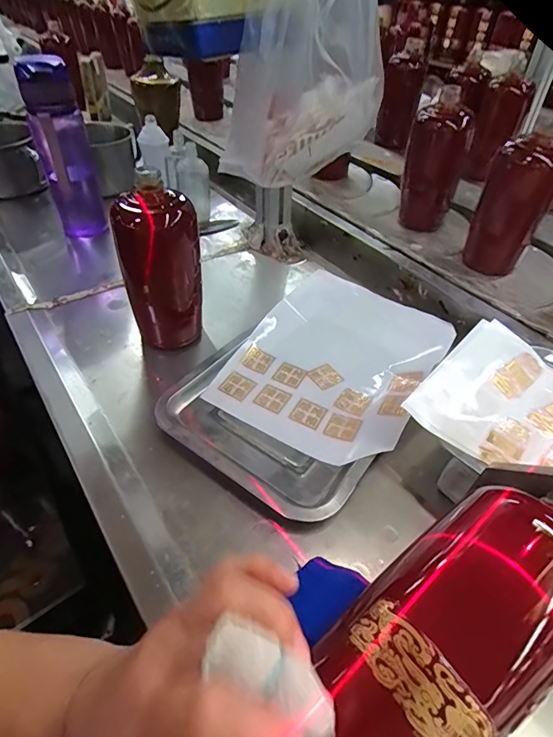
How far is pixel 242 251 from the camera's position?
26.19 inches

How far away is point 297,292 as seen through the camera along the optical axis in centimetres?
54.5

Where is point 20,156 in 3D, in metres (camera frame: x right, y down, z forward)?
(-0.436, -0.361, 0.717)

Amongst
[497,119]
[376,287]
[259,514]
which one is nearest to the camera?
[259,514]

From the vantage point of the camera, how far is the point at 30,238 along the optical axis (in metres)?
0.737

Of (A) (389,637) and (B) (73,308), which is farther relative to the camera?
(B) (73,308)

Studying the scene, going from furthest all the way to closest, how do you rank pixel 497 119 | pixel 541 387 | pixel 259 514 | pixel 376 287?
pixel 497 119, pixel 376 287, pixel 541 387, pixel 259 514

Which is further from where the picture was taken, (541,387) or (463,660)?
(541,387)

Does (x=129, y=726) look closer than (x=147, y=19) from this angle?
Yes

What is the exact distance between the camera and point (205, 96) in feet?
3.272

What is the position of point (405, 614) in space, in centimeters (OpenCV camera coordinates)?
(6.1, 11.7, 20.1)

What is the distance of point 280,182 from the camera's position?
52.6 cm

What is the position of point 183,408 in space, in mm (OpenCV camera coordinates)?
(-94, 41, 426)

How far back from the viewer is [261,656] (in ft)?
0.536

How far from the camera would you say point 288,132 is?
1.506 ft

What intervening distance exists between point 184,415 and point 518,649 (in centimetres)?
31.5

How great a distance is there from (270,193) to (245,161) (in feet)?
0.427

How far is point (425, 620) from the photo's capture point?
0.658 ft

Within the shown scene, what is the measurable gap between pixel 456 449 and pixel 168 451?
25.3 cm

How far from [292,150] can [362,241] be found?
0.202 m

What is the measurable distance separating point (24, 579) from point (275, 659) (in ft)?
1.468

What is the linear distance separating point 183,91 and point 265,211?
1.953ft

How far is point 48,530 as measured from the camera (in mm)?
508
